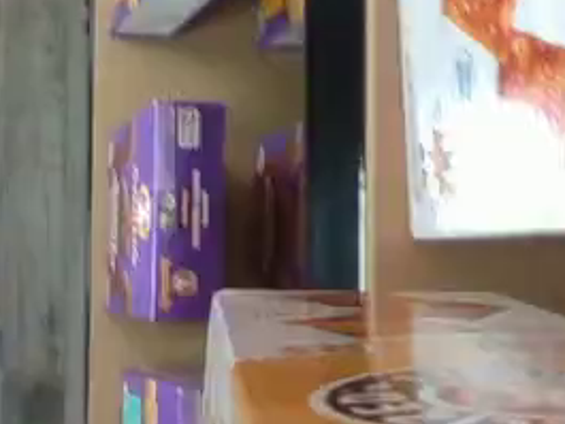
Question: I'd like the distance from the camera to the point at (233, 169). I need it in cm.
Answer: It's about 102.4 cm away.

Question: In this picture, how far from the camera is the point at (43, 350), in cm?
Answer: The depth is 105.2 cm.

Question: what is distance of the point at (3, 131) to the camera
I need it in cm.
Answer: I'd say 105.2 cm.

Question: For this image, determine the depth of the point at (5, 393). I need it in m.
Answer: The depth is 1.042 m.

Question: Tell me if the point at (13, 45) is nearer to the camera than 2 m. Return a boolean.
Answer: True

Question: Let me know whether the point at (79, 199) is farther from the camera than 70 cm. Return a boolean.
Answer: True

